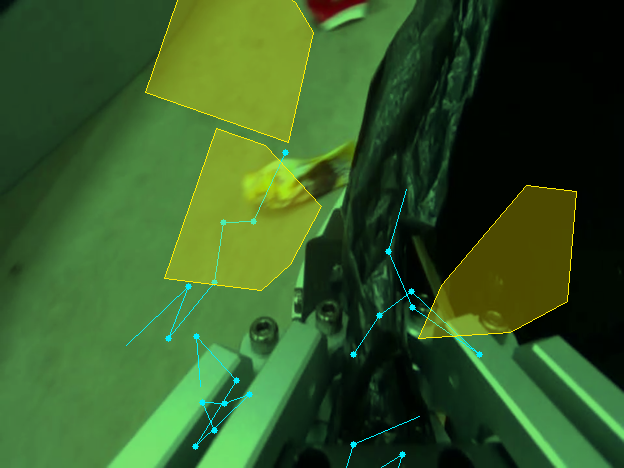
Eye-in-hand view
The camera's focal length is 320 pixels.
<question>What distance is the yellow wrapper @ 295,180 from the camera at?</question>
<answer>Roughly 48.6 centimeters.</answer>
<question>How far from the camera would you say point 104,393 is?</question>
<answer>Roughly 41.5 centimeters.</answer>
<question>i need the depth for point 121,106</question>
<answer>Roughly 62.9 centimeters.</answer>
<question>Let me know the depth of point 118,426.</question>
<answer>Roughly 39.7 centimeters.</answer>
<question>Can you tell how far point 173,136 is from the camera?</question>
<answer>Roughly 58.0 centimeters.</answer>
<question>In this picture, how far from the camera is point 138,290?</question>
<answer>Roughly 46.9 centimeters.</answer>
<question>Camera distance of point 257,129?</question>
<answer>Roughly 56.4 centimeters.</answer>
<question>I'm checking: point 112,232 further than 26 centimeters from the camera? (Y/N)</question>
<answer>Y.</answer>
